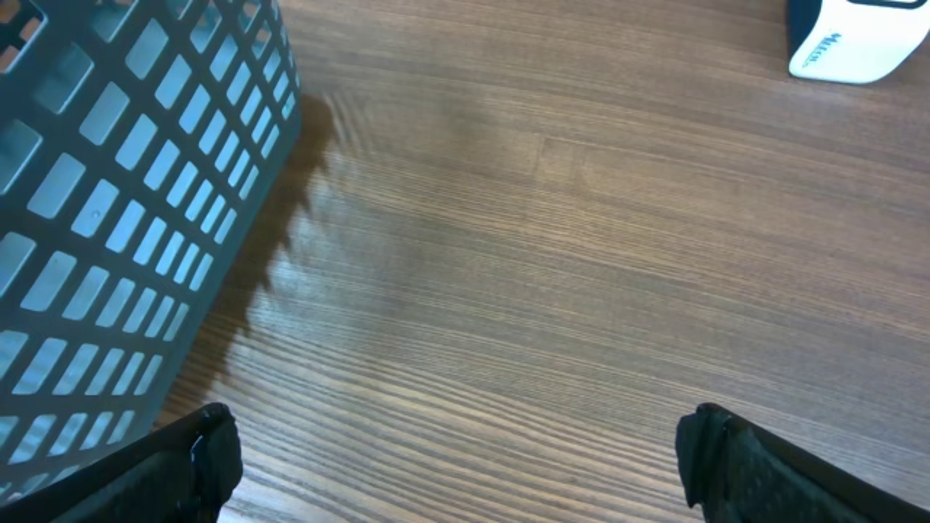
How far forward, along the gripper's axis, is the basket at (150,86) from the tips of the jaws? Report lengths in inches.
6.4
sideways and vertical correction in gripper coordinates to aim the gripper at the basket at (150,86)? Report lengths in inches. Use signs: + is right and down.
[-5.8, -2.0]
